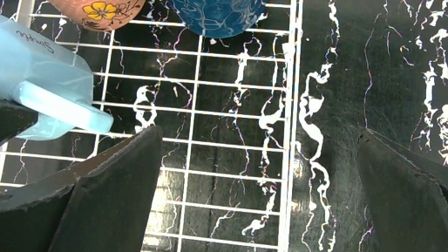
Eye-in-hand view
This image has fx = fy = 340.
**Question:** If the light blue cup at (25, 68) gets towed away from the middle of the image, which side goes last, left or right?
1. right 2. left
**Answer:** 1

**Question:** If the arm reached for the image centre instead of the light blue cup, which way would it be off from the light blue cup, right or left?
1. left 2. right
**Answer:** 2

